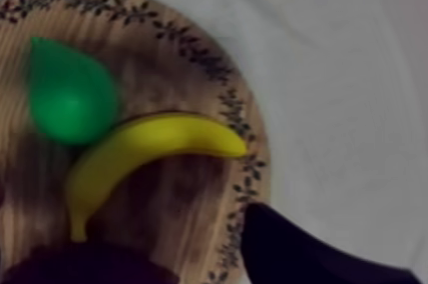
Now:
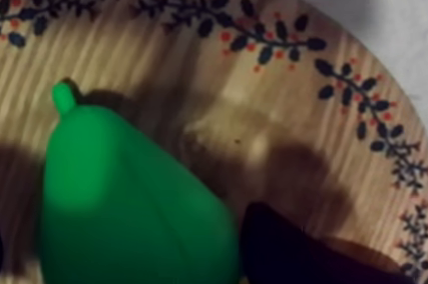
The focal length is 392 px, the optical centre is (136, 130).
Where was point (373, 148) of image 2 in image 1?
[191, 60]
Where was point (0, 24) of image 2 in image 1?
[5, 13]
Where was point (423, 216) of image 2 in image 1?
[234, 96]
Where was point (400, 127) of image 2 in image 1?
[206, 50]
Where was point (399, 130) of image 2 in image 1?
[205, 51]
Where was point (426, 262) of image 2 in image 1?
[245, 124]
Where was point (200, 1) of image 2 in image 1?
[96, 0]
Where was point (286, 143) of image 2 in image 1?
[141, 60]
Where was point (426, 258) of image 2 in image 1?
[245, 122]
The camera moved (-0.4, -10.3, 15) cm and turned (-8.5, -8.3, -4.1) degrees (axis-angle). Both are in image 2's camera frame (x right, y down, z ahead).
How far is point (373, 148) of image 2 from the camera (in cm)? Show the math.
In image 1: (191, 60)
Lens distortion: too large to triangulate
Depth ≈ 13.8 cm
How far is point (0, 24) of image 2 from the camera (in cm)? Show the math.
In image 1: (5, 13)
Lens distortion: too large to triangulate
Depth ≈ 13.7 cm
